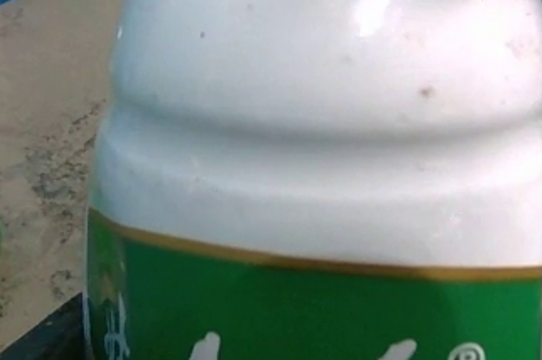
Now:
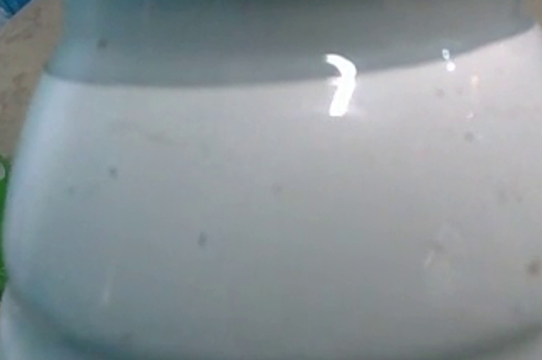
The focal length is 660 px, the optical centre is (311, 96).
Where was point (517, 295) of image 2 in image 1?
moved
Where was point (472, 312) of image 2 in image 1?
moved
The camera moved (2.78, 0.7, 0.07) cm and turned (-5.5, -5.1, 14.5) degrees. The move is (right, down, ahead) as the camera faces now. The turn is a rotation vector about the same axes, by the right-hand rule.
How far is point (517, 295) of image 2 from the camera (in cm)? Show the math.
Match in image 1: it moved, so can't triangulate
Depth ≈ 6.3 cm
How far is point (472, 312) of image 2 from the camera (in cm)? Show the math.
Match in image 1: it moved, so can't triangulate
Depth ≈ 6.0 cm
